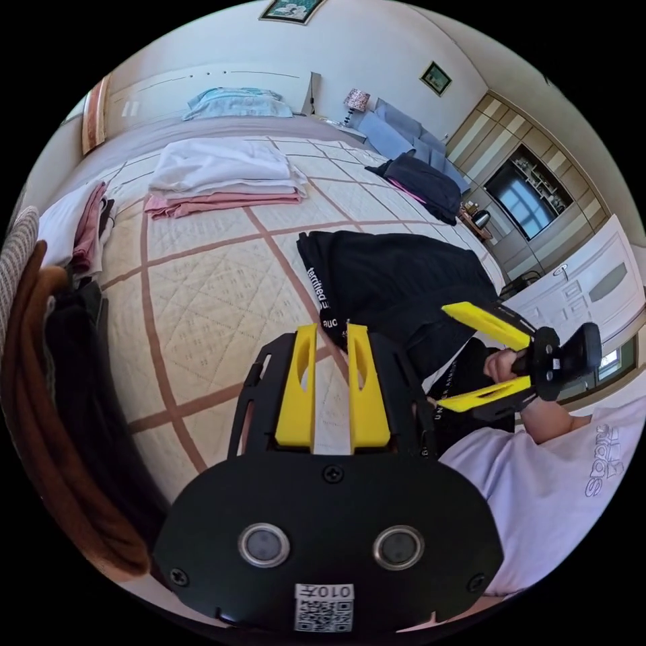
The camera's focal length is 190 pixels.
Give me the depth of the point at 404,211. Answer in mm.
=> Its depth is about 457 millimetres.
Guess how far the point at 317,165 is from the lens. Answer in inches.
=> Somewhere near 16.6 inches.
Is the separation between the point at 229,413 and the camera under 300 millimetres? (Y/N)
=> Y
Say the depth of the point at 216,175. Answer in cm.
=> 19.7 centimetres, roughly.
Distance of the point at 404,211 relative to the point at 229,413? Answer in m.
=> Just about 0.609 metres.
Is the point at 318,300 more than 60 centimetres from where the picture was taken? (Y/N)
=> N
